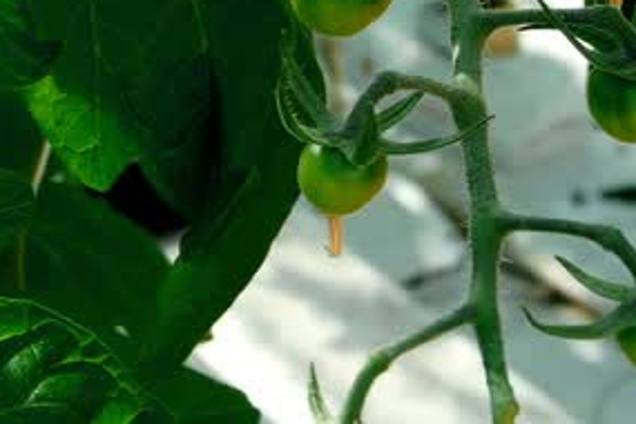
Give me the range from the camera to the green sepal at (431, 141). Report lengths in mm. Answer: 567
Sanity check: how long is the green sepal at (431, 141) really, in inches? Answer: 0.9
